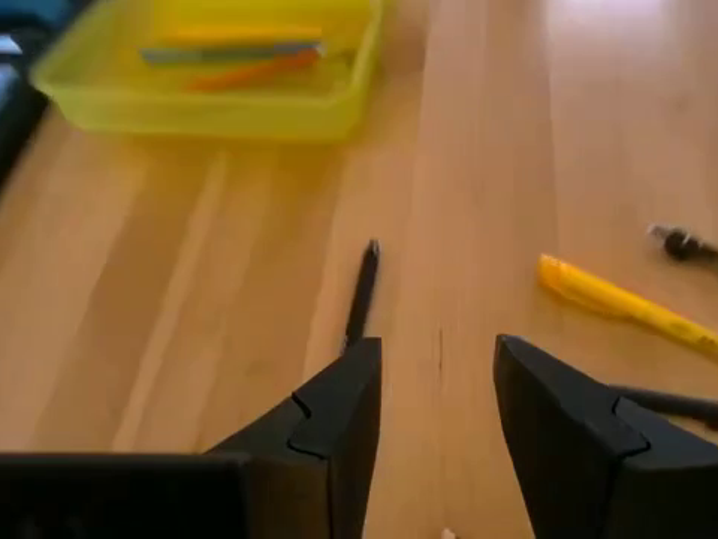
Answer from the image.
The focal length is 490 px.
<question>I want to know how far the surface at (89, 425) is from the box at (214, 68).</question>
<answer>Close to 269 millimeters.</answer>
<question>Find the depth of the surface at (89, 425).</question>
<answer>It's 268 millimeters away.</answer>
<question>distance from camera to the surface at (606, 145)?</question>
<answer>Looks like 296 millimeters.</answer>
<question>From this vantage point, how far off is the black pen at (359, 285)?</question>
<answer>277 millimeters.</answer>
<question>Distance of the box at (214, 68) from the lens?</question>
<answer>It's roughly 386 millimeters from the lens.</answer>
